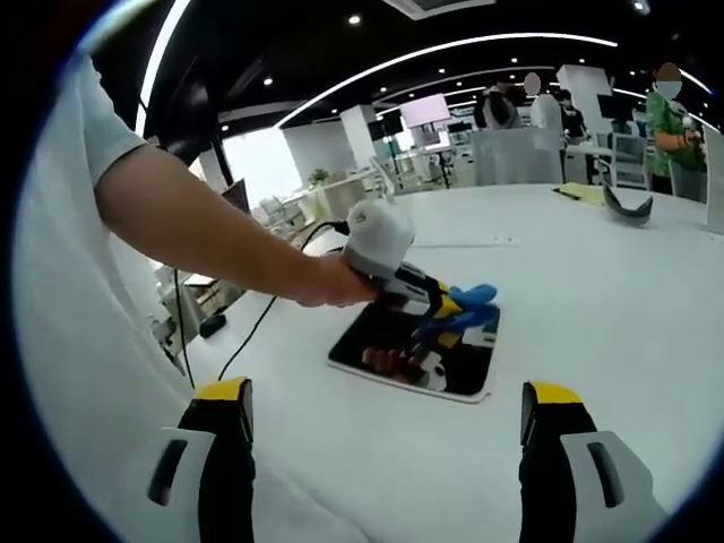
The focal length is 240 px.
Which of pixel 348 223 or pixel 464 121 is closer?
pixel 348 223

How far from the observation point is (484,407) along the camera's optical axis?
0.676ft

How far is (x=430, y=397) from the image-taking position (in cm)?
24.1

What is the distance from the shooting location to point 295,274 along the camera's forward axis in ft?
0.772

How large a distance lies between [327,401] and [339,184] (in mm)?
4071

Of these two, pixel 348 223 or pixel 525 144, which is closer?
pixel 348 223

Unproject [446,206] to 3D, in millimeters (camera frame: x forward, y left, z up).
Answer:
(820, -252, 258)

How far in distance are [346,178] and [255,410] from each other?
14.476ft

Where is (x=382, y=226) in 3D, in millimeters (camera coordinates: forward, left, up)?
(244, -6, 52)

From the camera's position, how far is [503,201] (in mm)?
710

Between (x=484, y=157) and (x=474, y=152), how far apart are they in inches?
2.29

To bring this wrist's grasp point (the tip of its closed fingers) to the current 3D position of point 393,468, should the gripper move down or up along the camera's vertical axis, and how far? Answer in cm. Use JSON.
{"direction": "down", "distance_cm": 13.3}

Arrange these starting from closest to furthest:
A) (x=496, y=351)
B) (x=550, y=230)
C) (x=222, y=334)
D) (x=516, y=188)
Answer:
(x=496, y=351) → (x=550, y=230) → (x=222, y=334) → (x=516, y=188)

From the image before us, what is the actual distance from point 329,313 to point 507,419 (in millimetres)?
356

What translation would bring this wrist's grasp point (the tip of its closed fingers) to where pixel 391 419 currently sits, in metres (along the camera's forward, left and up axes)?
(0.104, -0.005, -0.103)

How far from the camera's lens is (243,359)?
39.9 cm

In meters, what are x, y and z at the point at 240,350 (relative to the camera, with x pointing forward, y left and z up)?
(0.430, 0.291, -0.156)

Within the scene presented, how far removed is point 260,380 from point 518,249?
556 millimetres

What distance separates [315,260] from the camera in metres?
0.255

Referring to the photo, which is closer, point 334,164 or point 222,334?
point 222,334

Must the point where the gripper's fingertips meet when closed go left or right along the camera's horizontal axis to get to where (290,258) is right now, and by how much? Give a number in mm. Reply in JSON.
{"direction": "left", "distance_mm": 100}

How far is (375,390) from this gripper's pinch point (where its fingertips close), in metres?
0.170

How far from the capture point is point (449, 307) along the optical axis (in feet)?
1.011

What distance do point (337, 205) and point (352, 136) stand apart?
257.3cm

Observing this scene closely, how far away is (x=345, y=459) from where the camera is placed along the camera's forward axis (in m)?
0.198

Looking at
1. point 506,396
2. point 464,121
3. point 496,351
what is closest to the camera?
point 506,396

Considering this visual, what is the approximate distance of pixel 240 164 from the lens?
3830 mm
